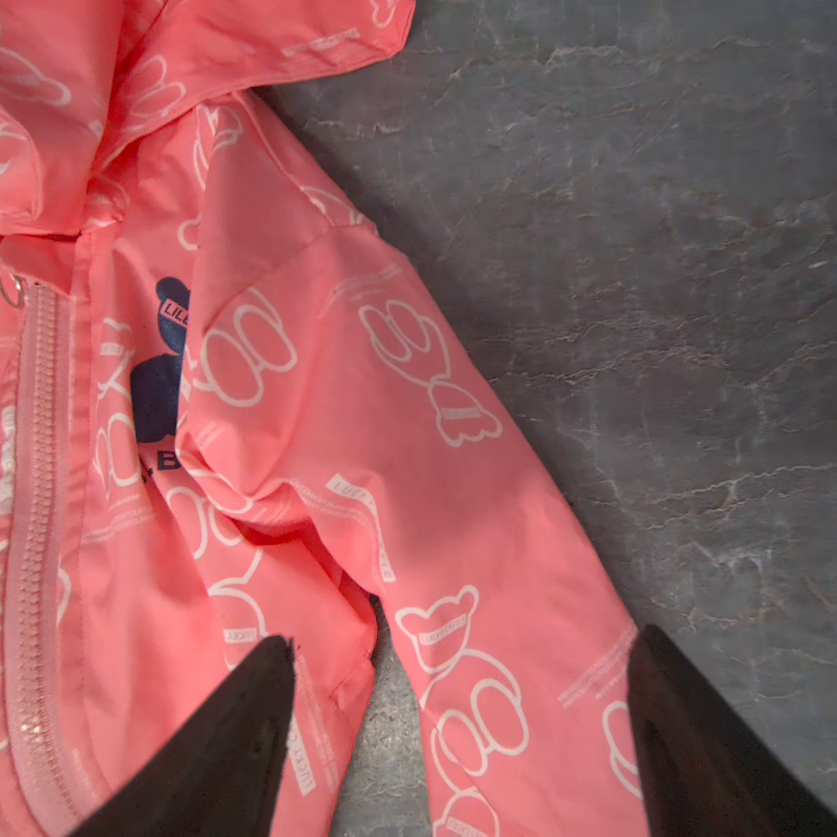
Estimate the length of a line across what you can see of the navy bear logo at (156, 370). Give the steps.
Real size ≈ 6.8 cm
Edge pixels: (149, 444), (166, 277)
Size in the image = √((166 − 149)² + (444 − 277)²) = 168 px
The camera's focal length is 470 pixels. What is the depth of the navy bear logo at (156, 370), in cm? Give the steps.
Distance from the camera = focal length × real size ÷ size in the image = 470 × 6.8 ÷ 168 = 19.0 cm
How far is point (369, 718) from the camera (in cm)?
21.6
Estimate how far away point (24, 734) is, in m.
0.162
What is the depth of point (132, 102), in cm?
21.4
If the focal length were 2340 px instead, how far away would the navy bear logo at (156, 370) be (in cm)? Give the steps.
Distance from the camera = focal length × real size ÷ size in the image = 2340 × 6.8 ÷ 168 = 94.7 cm
